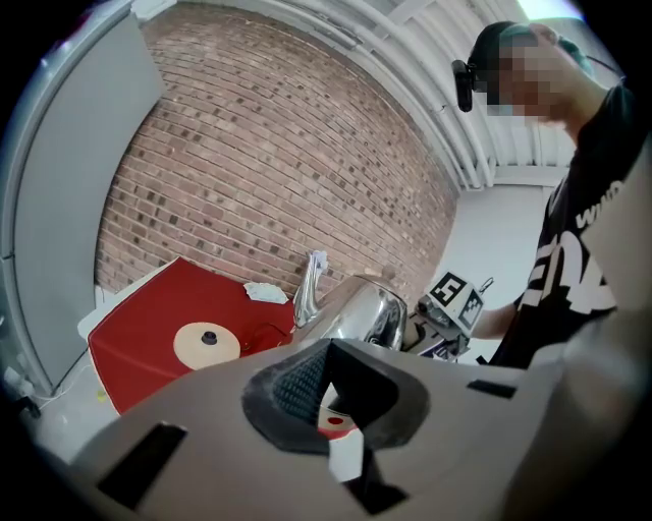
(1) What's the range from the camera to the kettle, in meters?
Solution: 0.169
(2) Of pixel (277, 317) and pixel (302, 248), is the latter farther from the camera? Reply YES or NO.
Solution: YES
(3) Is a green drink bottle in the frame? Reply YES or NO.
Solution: NO
